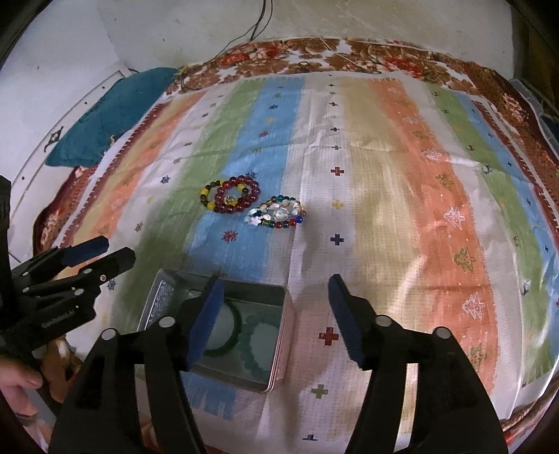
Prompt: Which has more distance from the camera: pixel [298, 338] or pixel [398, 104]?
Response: Pixel [398, 104]

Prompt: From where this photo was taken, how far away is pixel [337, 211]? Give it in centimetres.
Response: 27.5 cm

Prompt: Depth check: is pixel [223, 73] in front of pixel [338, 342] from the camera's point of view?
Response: No

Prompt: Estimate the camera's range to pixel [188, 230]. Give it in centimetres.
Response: 30.3 cm

